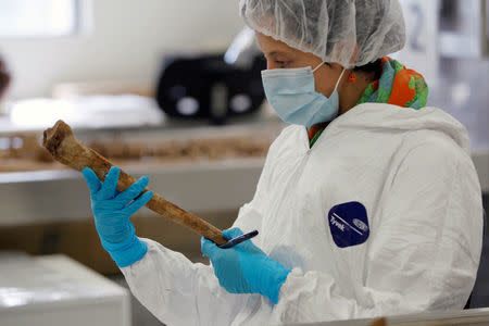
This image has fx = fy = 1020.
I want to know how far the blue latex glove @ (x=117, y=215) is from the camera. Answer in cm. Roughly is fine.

Estimated at 182 cm.

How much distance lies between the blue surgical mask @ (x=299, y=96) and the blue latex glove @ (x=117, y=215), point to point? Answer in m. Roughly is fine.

It's about 0.40 m.

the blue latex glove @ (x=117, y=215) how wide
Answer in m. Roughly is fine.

Somewhere near 0.10 m.

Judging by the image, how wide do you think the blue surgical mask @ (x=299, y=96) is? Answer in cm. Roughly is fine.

Close to 16 cm.

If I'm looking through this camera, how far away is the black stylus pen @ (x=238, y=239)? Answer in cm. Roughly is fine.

That's 184 cm.

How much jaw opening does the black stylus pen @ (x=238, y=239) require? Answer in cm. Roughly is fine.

Probably around 1 cm.

